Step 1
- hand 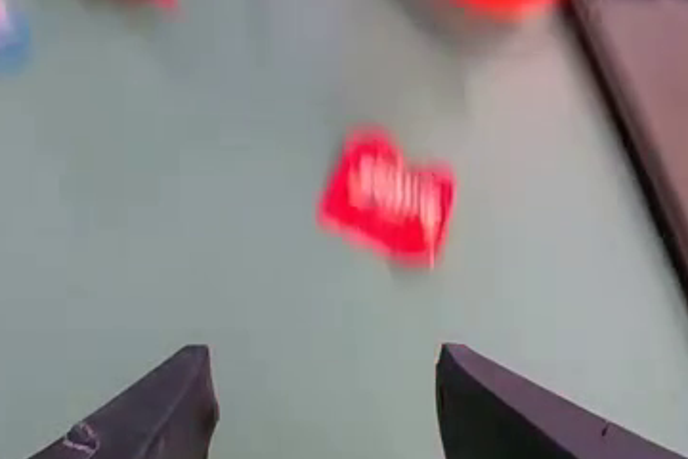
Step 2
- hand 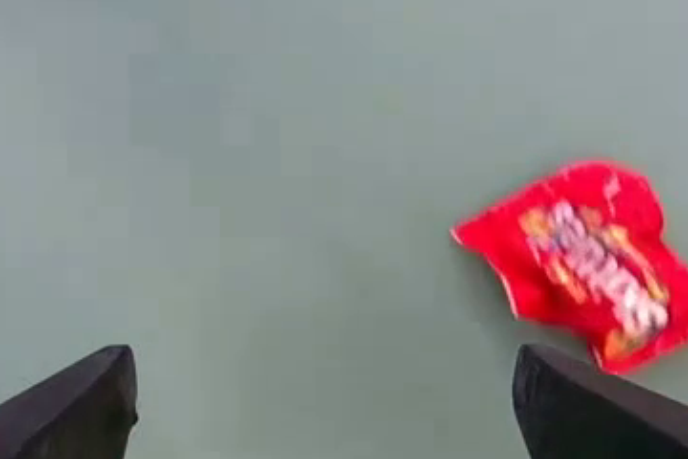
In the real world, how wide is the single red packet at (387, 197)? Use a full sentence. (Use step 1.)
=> The breadth of the single red packet at (387, 197) is about 8.3 centimeters.
